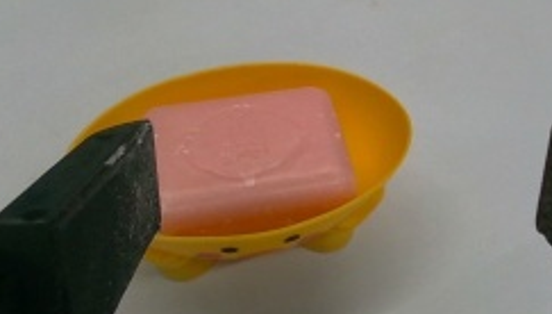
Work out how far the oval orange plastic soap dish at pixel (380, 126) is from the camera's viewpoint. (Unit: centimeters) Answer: around 19.8 cm
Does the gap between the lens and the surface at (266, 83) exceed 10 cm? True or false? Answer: true
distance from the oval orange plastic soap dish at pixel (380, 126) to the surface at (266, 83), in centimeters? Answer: around 5.0 cm
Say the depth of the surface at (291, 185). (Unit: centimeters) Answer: around 17.3 cm
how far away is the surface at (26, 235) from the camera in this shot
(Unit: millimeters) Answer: around 64 mm
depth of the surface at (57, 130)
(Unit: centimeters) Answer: around 25.5 cm
